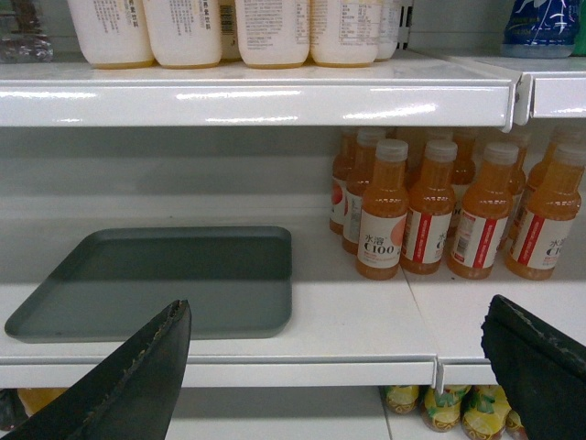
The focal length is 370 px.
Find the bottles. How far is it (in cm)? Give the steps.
Pixel: (439, 211)
Edge pixels: (421, 274), (440, 137)
Size in pixels = √((440 - 421)² + (274 - 137)²) = 138 px
True size ≈ 19.5 cm
Distance = focal length · true size / size in pixels = 370 · 19.5 / 138 = 52.3 cm
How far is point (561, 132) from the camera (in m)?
0.474
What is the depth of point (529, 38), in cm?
38.7
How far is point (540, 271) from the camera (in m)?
0.528
